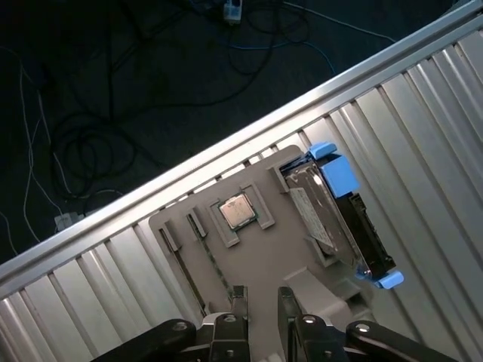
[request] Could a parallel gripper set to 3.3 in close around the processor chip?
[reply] yes
